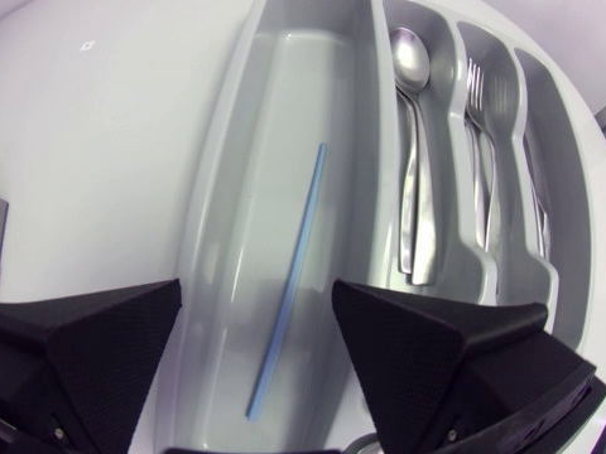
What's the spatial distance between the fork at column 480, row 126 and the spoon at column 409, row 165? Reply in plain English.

Just about 3.6 inches.

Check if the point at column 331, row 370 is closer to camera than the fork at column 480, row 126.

Yep

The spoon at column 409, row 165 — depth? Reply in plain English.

It's 7.1 inches away.

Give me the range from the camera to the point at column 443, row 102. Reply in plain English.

7.0 inches, roughly.

